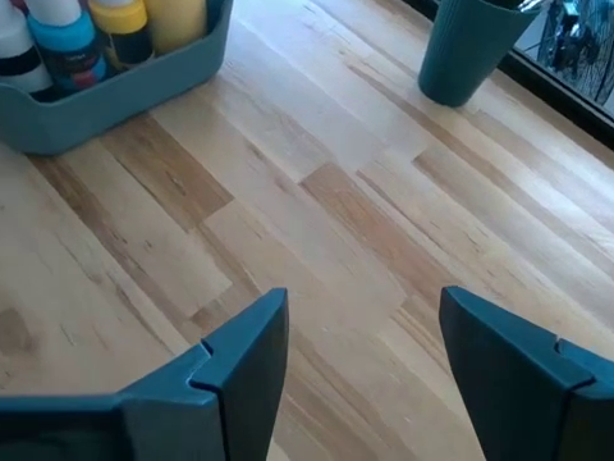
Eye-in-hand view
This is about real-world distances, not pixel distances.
Operator: What distance is there between the spot at pixel <108, 251> and the spot at pixel <613, 96>? Use a full sentence.
Robot: As the crow flies, the spot at pixel <108, 251> to the spot at pixel <613, 96> is 232.3 cm.
Operator: distance from camera to the spot at pixel <108, 251>? Answer in a sentence.
Robot: The camera's distance to the spot at pixel <108, 251> comes out to 27.3 cm.
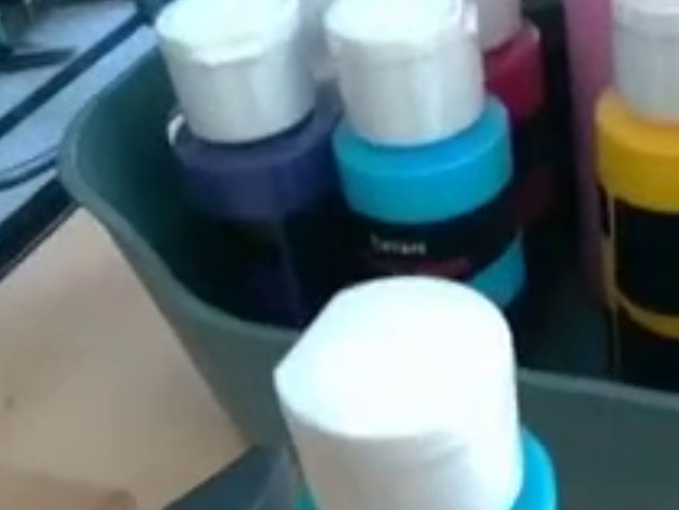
Operator: What distance is there between the spot at pixel <540, 430> and the spot at pixel <154, 397>? Use a full sentence.
Robot: As the crow flies, the spot at pixel <540, 430> to the spot at pixel <154, 397> is 11.9 cm.
Operator: distance from camera to the spot at pixel <154, 397>? Answer in a sentence.
Robot: The camera's distance to the spot at pixel <154, 397> comes out to 27.2 cm.
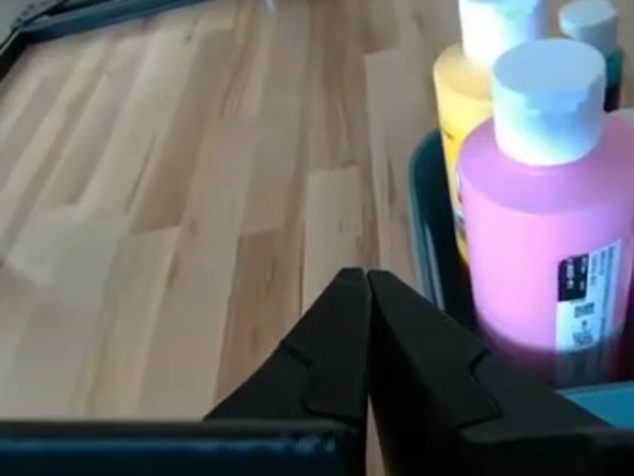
Operator: What distance is there between the spot at pixel <145, 36> and the spot at pixel <341, 67>? Use a full sentence.
Robot: As the crow flies, the spot at pixel <145, 36> to the spot at pixel <341, 67> is 27.2 cm.
Operator: distance from camera to the spot at pixel <380, 322>? Answer in a sentence.
Robot: The camera's distance to the spot at pixel <380, 322> comes out to 8.7 cm.
